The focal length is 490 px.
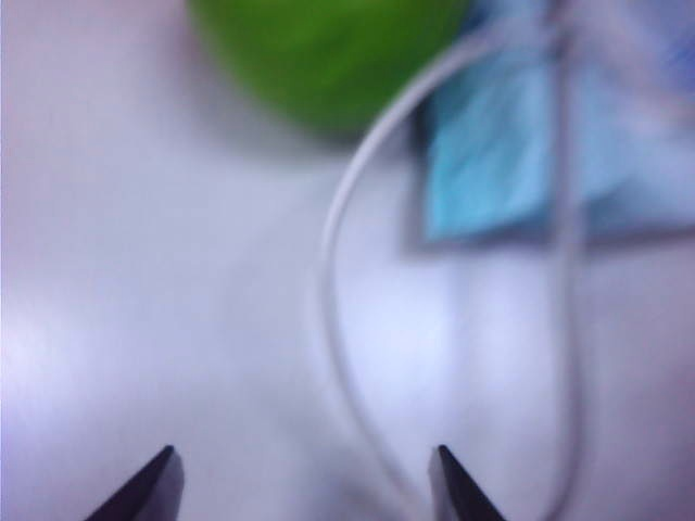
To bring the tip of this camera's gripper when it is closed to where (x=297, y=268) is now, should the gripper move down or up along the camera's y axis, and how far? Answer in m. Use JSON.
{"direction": "up", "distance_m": 0.034}

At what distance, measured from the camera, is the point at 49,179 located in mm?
162

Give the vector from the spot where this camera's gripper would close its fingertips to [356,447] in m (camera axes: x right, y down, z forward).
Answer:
(0.010, 0.018, 0.050)

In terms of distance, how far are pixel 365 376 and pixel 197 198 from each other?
79 millimetres

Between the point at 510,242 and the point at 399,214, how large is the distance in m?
0.038

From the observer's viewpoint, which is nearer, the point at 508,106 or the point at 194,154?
the point at 508,106

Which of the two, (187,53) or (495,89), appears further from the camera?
(187,53)

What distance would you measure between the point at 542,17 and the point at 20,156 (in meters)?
0.168

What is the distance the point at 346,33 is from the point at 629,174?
3.22 inches

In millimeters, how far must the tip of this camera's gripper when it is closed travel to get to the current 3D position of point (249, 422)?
55

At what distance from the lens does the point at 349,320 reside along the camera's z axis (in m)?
0.155

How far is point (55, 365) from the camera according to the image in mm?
147

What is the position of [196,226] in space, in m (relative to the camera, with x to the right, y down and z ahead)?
(-0.051, -0.011, 0.160)

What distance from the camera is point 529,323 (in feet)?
0.521

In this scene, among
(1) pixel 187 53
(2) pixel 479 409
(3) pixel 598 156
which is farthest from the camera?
(1) pixel 187 53

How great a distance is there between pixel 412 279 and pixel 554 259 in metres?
0.048

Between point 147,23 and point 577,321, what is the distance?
0.181 metres

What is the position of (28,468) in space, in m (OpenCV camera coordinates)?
(-0.092, 0.059, 0.140)

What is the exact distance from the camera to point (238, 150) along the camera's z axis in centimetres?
16.8

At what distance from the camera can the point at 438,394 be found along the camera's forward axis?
5.94 inches

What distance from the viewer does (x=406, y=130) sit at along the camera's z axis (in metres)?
0.172

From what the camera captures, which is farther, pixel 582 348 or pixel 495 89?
pixel 582 348

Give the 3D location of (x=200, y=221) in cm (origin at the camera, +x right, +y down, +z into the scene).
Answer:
(-5.0, -1.2, 16.1)

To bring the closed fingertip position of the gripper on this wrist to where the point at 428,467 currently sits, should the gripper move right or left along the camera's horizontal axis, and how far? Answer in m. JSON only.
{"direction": "right", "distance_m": 0.031}

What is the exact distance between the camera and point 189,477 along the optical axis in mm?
141

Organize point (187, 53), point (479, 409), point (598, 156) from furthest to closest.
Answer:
point (187, 53)
point (479, 409)
point (598, 156)

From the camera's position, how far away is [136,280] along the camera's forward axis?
15.5 cm
